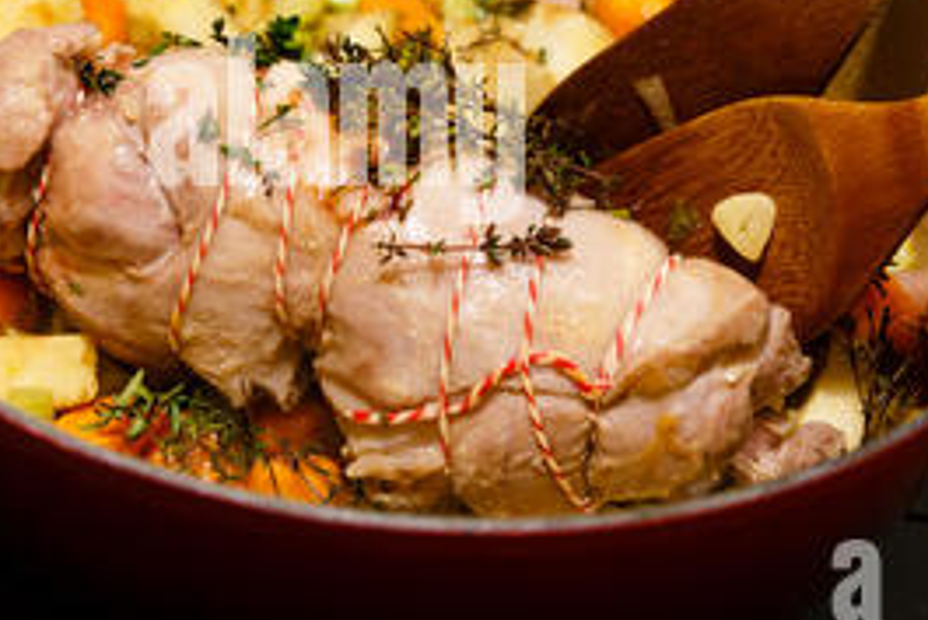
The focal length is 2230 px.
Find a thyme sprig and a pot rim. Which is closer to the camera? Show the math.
Thyme sprig: at (488, 246), depth ≈ 48.4 cm
Pot rim: at (351, 513), depth ≈ 40.8 cm
Depths: 40.8 < 48.4
Closer: pot rim
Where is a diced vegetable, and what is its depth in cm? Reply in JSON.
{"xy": [26, 369], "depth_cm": 51.7}
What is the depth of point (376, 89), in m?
0.515
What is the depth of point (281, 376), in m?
0.512
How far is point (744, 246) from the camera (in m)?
0.511
